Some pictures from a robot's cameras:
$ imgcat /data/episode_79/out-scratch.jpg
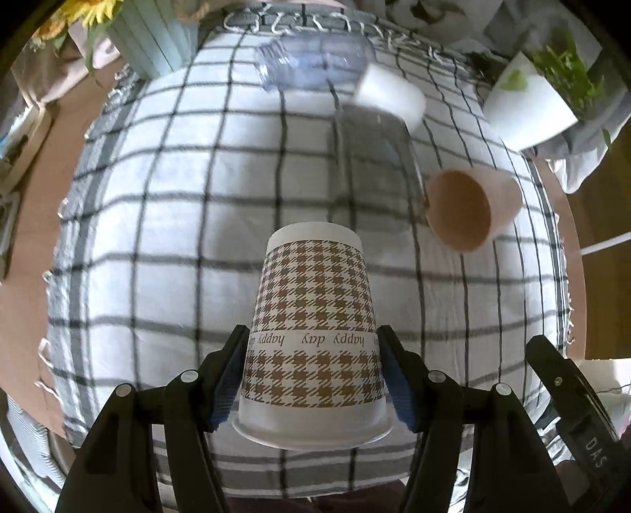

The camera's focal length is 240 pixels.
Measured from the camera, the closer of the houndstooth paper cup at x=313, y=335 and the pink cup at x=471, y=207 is the houndstooth paper cup.
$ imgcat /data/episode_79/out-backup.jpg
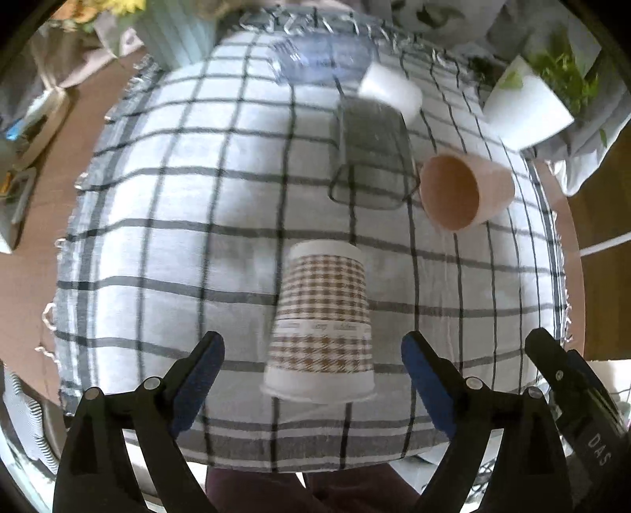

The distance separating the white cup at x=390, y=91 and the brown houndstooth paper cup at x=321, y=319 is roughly 21.5 centimetres.
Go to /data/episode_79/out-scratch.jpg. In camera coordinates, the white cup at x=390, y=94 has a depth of 16.2 centimetres.
